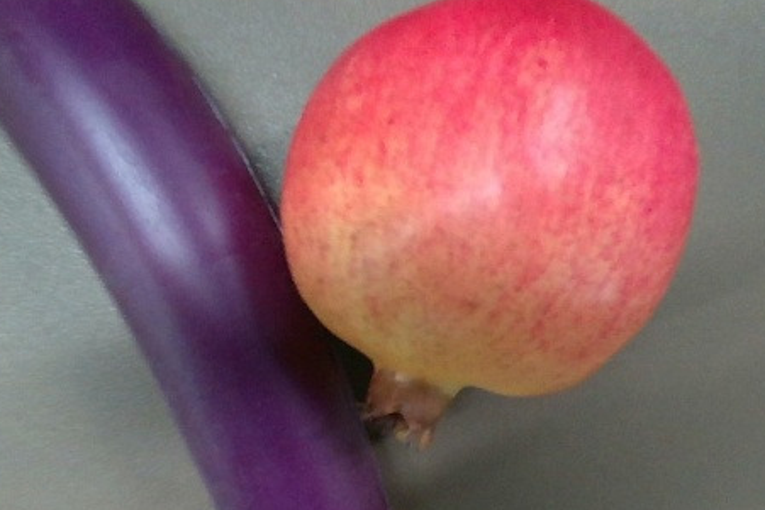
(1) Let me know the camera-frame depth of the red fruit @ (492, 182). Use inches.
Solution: 3.9 in.
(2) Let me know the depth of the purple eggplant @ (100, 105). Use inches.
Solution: 4.9 in.
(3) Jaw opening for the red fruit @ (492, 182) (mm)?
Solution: 71 mm.
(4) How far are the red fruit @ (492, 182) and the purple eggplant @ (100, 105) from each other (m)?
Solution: 0.076 m.
